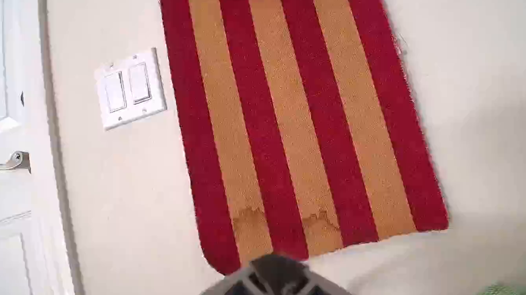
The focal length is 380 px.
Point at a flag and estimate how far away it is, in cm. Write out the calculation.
Location: (309, 162)
Edges: (174, 92), (390, 26)
Apparent size = sqrt((390 - 174)^2 + (92 - 26)^2) = 226 px
Actual size: about 34.2 cm
Distance from the camera = focal length * actual size / apparent size = 380 * 34.2 / 226 = 57.5 cm
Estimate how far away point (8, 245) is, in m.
0.730
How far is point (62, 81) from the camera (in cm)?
66.1
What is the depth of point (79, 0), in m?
0.675
